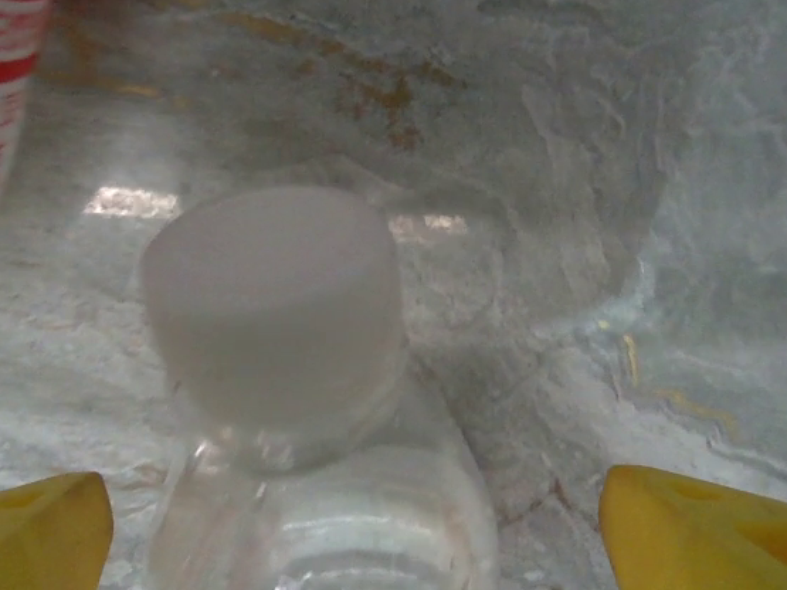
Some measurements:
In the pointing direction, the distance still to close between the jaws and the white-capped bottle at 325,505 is 0.024 m.
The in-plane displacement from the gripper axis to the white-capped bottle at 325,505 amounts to 0.007 m left and 0.028 m down.
